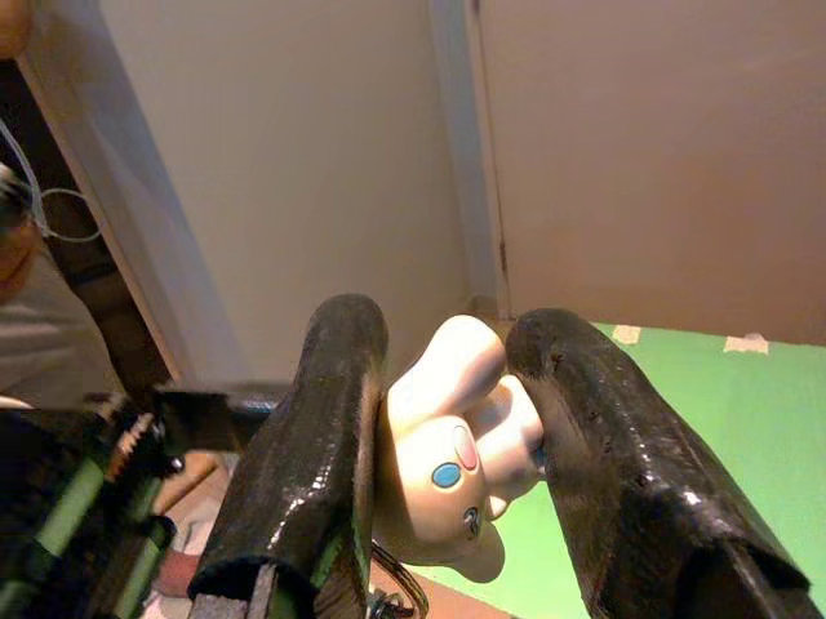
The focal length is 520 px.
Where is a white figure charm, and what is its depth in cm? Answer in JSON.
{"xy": [460, 426], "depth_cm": 8.5}
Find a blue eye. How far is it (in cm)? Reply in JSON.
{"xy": [445, 476], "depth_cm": 8.0}
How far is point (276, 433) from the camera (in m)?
0.064
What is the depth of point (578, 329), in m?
0.087
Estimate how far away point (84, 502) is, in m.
0.113
